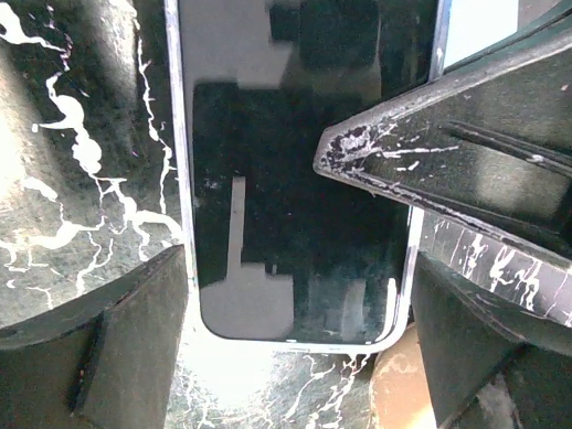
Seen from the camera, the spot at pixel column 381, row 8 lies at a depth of 110 mm.
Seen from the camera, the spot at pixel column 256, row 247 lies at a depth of 141 mm.
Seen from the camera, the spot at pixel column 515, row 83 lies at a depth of 103 mm.
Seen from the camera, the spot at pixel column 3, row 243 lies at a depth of 156 mm.
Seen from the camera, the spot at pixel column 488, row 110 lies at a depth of 108 mm.
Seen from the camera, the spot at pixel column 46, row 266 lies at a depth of 167 mm.
